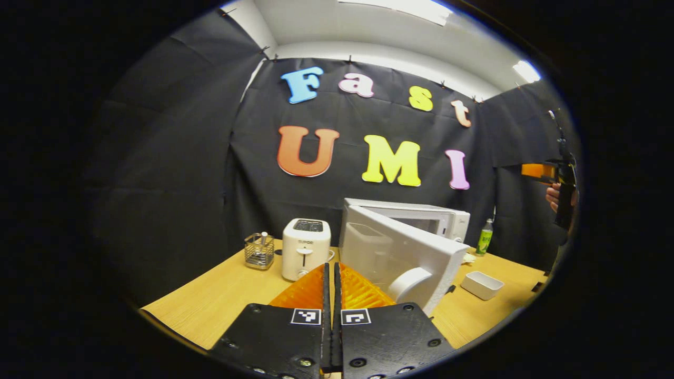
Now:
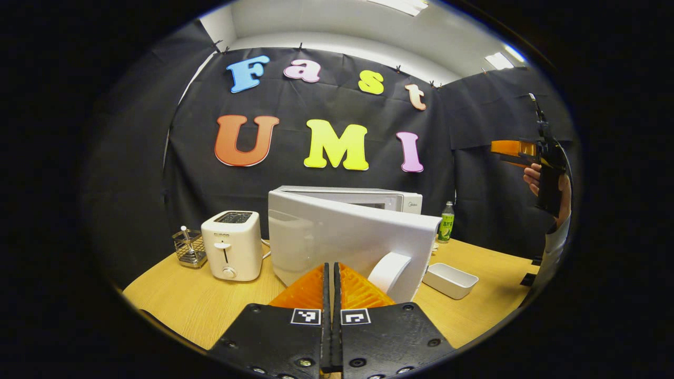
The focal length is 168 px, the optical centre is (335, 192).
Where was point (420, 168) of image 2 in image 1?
[466, 186]
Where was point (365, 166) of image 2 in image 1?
[418, 182]
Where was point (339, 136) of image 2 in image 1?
[394, 152]
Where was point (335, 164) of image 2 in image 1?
[390, 179]
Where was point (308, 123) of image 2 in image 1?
[366, 138]
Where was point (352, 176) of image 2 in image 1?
[405, 191]
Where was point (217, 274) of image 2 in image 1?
[290, 276]
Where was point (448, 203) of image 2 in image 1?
[489, 220]
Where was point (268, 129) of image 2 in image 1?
[329, 142]
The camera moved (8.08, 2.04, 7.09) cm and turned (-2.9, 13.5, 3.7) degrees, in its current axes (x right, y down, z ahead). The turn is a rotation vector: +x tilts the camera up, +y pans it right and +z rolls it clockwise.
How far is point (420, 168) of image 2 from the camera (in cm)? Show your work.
In image 1: (466, 186)
Lens distortion: too large to triangulate
Depth by eye ~ 92.1 cm
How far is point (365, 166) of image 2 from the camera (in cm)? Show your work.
In image 1: (418, 182)
Lens distortion: too large to triangulate
Depth by eye ~ 85.8 cm
